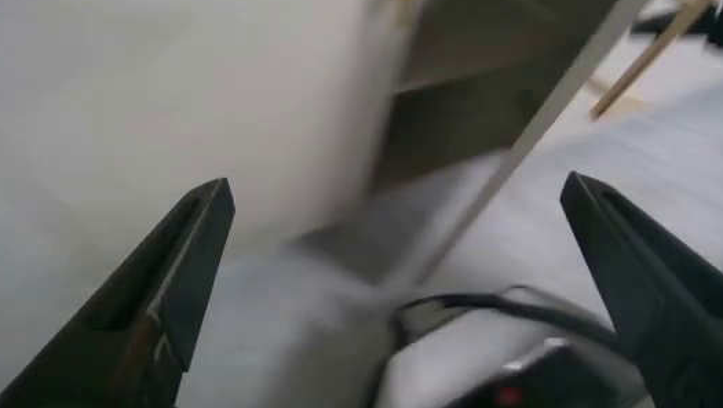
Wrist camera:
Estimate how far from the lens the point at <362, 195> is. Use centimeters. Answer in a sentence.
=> In this image, the depth of the point at <362, 195> is roughly 81.1 cm.
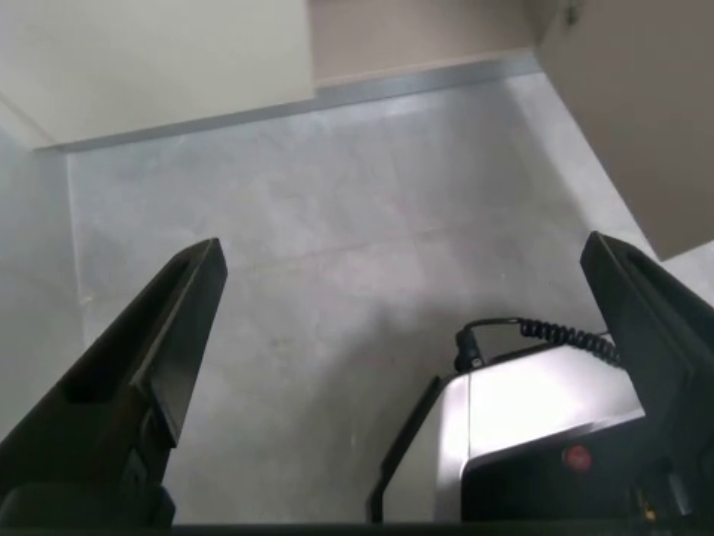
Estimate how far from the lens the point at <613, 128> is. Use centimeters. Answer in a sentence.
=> In this image, the depth of the point at <613, 128> is roughly 68.7 cm.
